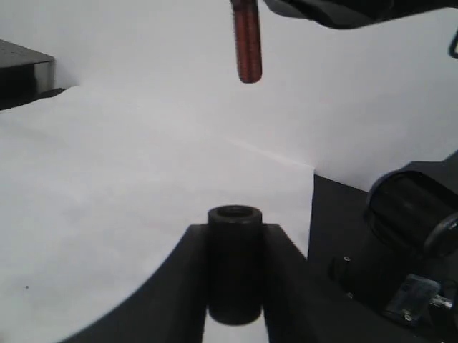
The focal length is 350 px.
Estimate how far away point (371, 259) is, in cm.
41.7
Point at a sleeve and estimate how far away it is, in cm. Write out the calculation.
Position in the image: (235, 268)
Edges: (236, 205), (236, 325)
Size in pixels = 325 - 205 = 120 px
Actual size ≈ 3.5 cm
Depth = focal length * actual size / size in pixels = 350 * 3.5 / 120 = 10.2 cm
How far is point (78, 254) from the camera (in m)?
0.394
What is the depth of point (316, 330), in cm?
6.1
